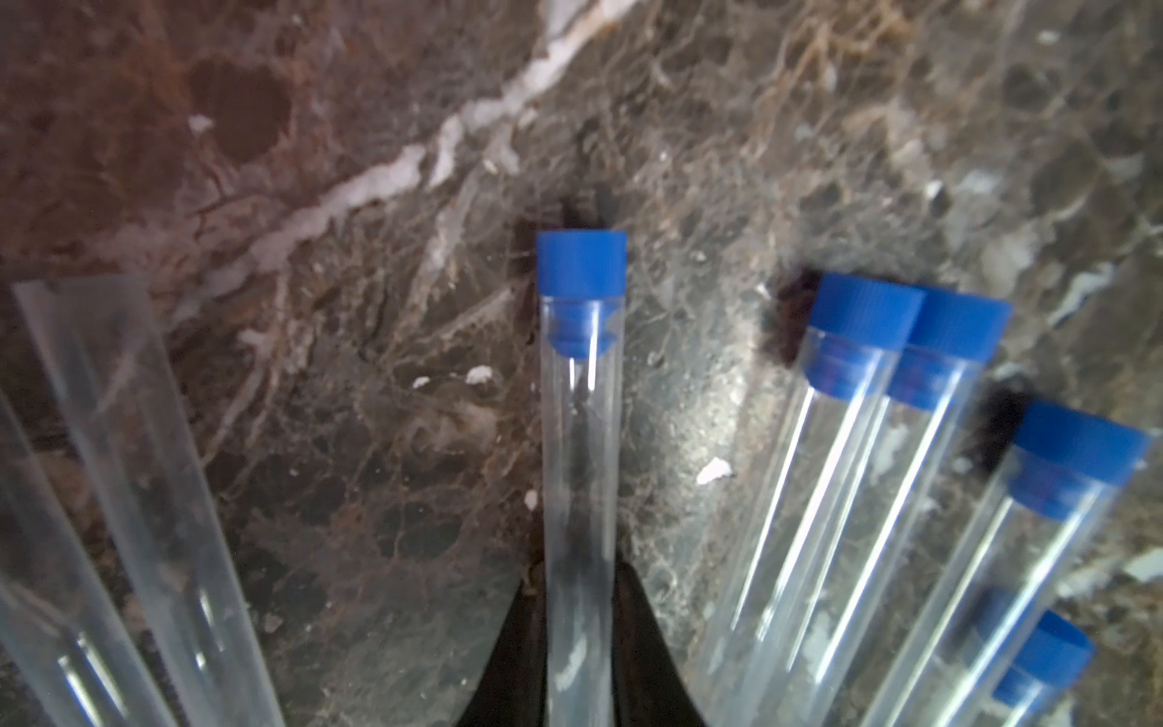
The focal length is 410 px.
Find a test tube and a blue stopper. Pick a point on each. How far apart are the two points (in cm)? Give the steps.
Test tube: at (579, 488), depth ≈ 8.9 cm
Blue stopper: at (959, 326), depth ≈ 6.9 cm
Difference in the image plane ≈ 7.2 cm
Depth difference = 8.9 - 6.9 = 2.0 cm
Straight-line distance = √(difference in the image plane² + depth difference²) = √(7.2² + 2.0²) = 7.5 cm
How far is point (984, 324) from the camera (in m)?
0.068
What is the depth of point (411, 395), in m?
0.085
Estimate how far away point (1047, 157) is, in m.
0.076
